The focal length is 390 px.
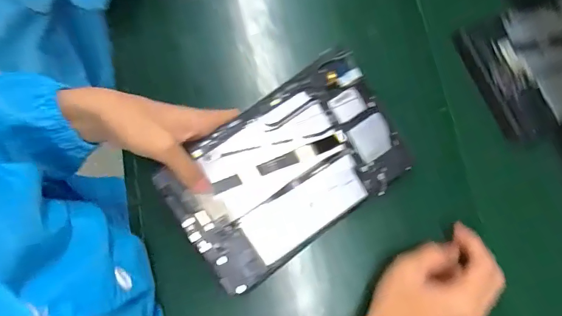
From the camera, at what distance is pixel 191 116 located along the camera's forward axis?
0.385 m

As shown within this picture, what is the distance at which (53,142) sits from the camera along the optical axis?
0.371 m

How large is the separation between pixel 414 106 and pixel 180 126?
256 mm

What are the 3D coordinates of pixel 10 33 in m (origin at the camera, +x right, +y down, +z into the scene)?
(-0.388, -0.179, 0.566)

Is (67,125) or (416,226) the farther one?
(416,226)

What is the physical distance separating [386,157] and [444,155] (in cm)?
7.2

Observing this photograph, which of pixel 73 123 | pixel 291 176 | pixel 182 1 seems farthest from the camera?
pixel 182 1

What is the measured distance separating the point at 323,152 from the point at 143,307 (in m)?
0.226

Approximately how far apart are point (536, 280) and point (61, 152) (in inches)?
24.52

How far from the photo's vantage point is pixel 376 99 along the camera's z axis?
43.1 centimetres

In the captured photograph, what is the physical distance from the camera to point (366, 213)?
0.433 meters

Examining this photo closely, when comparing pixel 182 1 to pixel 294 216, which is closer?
pixel 294 216

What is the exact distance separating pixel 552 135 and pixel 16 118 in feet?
1.837

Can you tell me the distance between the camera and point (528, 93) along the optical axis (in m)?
0.465

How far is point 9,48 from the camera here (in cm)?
59.9

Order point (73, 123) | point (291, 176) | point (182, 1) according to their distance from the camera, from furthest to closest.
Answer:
1. point (182, 1)
2. point (291, 176)
3. point (73, 123)

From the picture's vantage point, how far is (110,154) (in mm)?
627

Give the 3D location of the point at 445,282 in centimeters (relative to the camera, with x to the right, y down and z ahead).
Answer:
(15.9, 12.0, 38.0)

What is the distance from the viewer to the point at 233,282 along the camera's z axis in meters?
0.401

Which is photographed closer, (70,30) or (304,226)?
(304,226)

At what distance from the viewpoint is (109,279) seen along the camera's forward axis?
11.77 inches

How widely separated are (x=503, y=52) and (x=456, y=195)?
7.16 inches

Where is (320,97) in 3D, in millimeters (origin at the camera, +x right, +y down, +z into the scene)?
(42, -64, 419)
